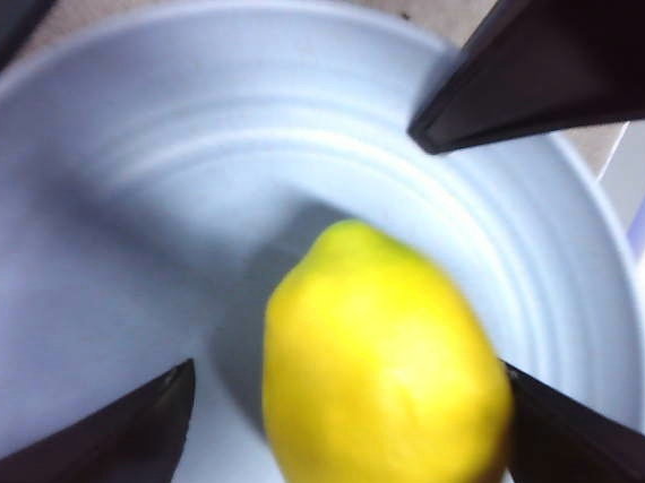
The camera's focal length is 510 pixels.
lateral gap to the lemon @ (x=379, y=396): 0.006 m to the right.
